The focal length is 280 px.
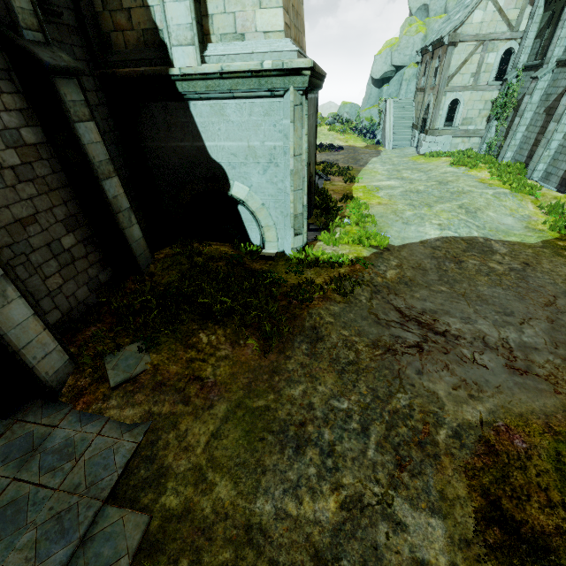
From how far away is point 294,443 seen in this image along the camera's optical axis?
4633mm

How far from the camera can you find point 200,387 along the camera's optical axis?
538 cm

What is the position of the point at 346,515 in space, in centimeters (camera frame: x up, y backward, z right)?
(-311, -379, 85)

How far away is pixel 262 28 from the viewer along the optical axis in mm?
6348

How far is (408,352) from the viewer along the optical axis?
6035mm

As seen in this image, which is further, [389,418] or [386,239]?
[386,239]

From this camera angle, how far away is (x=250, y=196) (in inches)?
326

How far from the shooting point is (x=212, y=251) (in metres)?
8.34

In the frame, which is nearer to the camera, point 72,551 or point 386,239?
point 72,551

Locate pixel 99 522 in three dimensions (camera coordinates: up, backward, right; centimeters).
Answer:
(-320, -379, -246)

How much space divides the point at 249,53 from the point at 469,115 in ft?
73.2

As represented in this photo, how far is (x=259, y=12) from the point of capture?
6223 millimetres

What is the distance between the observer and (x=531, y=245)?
32.5ft

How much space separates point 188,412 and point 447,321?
6054mm

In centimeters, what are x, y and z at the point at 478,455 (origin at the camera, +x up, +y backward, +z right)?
(-262, -431, 299)

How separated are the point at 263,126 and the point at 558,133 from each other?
1673cm

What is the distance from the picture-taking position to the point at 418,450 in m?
4.39

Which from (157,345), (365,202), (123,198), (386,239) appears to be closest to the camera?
(157,345)

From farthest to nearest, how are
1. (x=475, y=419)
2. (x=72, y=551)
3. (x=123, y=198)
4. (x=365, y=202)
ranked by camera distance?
(x=365, y=202) > (x=123, y=198) > (x=475, y=419) > (x=72, y=551)

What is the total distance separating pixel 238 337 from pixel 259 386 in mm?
1185

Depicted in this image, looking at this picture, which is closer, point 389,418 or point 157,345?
point 389,418

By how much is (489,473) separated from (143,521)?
4902 mm

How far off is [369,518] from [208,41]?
9687 mm
